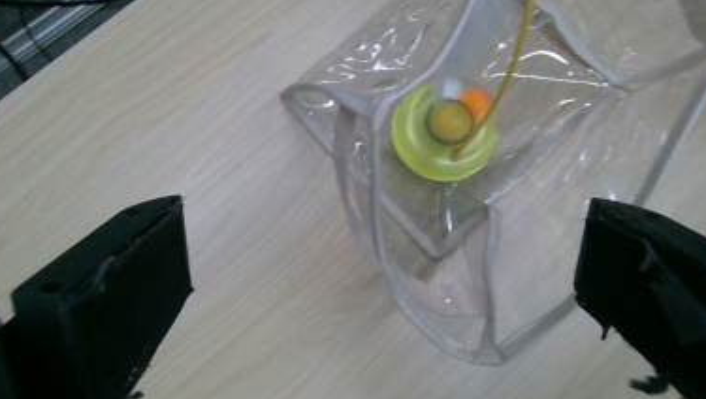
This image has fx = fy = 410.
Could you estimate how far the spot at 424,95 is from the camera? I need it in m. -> ~0.360 m
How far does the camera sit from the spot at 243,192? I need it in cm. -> ~36.9 cm
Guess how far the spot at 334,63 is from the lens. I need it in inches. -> ~15.3 in
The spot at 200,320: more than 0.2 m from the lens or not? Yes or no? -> yes
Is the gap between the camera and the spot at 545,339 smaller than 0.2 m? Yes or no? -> no
